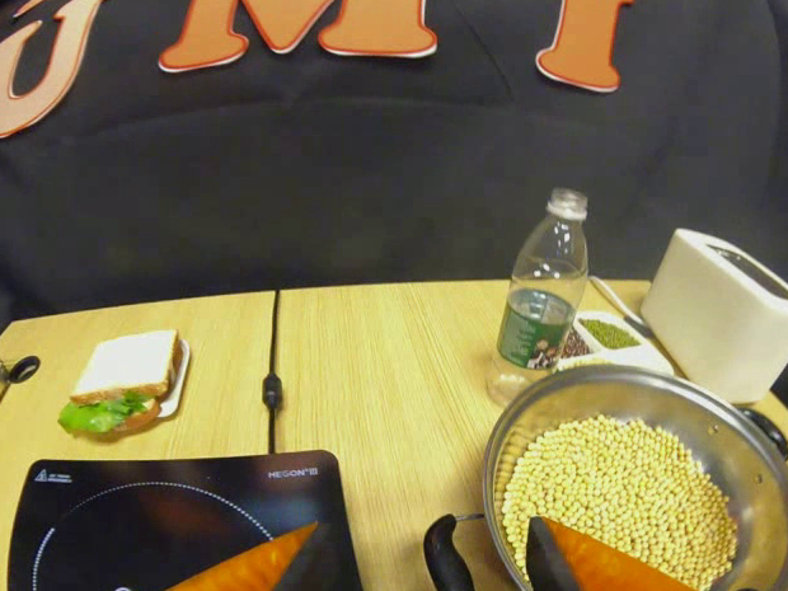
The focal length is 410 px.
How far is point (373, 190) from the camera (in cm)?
47.1
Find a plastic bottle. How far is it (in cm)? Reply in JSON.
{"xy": [550, 268], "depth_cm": 30.4}
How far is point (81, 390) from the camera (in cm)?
28.0
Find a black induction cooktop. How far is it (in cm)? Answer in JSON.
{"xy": [126, 523], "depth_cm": 18.2}
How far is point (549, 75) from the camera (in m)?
0.392
